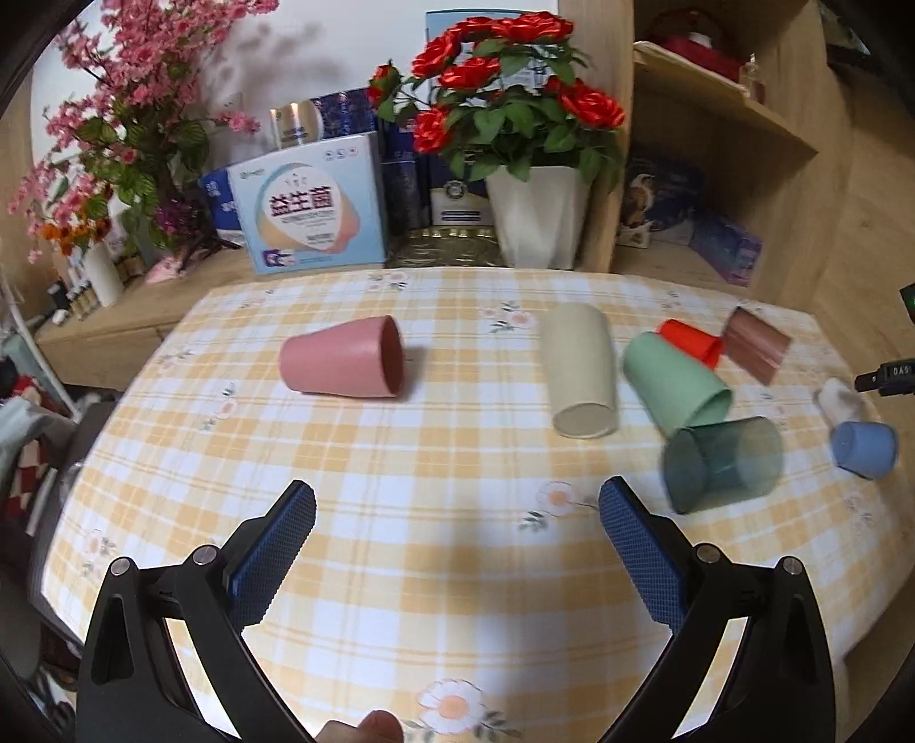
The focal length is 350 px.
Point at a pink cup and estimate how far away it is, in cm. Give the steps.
Position in the image: (350, 359)
Opposite edges: (339, 324), (342, 396)
Span in pixels = √((342 - 339)² + (396 - 324)²) = 72 px
Physical span ≈ 6.2 cm
Distance = focal length · physical span / span in pixels = 350 · 6.2 / 72 = 30.1 cm
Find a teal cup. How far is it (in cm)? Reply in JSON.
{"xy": [681, 393], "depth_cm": 23.6}
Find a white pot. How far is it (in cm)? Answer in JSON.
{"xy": [538, 215], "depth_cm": 45.0}
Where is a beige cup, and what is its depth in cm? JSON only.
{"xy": [576, 347], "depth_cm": 27.4}
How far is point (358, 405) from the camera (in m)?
0.313
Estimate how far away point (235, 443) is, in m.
0.279
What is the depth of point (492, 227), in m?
0.688
